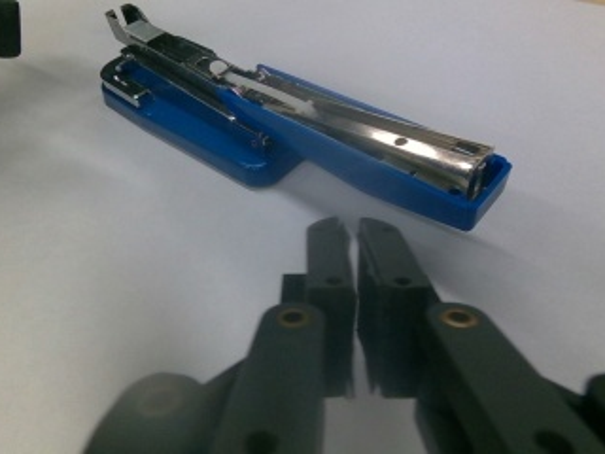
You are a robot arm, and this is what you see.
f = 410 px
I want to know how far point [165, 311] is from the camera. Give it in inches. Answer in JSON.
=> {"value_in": 5.6}
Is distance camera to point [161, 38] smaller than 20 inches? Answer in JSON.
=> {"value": true}
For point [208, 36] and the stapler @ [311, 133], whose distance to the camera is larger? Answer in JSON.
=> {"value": "point [208, 36]"}
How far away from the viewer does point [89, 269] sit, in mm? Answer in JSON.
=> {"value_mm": 158}
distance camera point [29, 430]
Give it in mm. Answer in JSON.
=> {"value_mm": 123}
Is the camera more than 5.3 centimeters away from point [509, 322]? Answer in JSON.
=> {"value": true}
